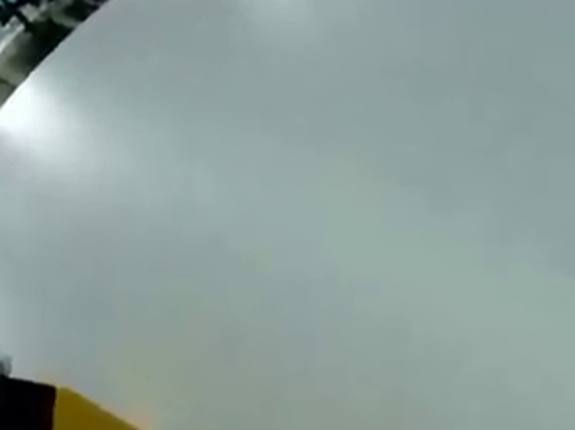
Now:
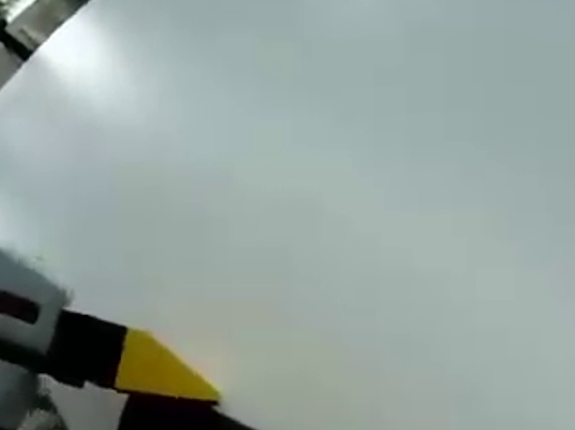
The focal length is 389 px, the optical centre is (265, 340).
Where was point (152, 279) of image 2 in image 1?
[95, 336]
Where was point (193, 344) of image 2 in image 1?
[132, 392]
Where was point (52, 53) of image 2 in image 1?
[5, 124]
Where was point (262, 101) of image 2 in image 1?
[180, 156]
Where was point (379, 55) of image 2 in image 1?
[285, 92]
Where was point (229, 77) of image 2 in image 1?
[152, 136]
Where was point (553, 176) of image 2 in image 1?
[457, 175]
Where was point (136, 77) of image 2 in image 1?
[74, 145]
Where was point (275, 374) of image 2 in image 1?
[203, 410]
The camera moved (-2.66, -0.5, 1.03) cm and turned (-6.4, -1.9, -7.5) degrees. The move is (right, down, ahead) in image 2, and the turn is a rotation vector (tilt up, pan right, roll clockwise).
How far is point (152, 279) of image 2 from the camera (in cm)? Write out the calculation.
In image 1: (95, 336)
Lens distortion: too large to triangulate
Estimated depth ~ 18.6 cm
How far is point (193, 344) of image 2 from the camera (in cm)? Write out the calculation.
In image 1: (132, 392)
Lens distortion: too large to triangulate
Estimated depth ~ 16.7 cm
